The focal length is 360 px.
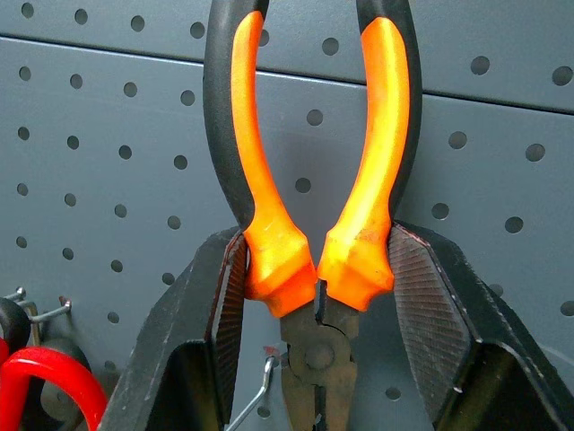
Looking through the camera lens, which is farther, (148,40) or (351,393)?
(148,40)

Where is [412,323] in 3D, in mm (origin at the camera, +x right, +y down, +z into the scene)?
(30, 25, 82)

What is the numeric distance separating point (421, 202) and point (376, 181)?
55 millimetres

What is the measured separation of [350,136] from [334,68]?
0.026m

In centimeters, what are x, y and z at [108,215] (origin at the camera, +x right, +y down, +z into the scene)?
(-7.7, 0.1, 15.5)

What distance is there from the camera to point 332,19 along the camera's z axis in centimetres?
12.8

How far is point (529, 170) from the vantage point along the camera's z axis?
0.125 metres

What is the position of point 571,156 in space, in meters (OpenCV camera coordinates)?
(0.101, -0.020, 0.122)

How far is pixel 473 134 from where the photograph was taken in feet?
0.414

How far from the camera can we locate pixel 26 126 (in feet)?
0.515

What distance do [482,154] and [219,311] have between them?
11.1 cm

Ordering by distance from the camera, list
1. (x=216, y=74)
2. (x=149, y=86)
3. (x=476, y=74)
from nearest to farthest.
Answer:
(x=216, y=74)
(x=476, y=74)
(x=149, y=86)

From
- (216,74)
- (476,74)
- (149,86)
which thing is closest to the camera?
(216,74)

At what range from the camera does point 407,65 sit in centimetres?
8.3

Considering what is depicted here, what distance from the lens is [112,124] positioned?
149 mm

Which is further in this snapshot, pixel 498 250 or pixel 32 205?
pixel 32 205

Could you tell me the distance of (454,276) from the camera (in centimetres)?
6.8

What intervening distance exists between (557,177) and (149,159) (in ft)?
0.510

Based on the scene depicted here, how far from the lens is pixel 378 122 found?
86 mm

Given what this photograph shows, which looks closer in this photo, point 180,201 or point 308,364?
point 308,364

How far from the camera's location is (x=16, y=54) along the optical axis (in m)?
0.153
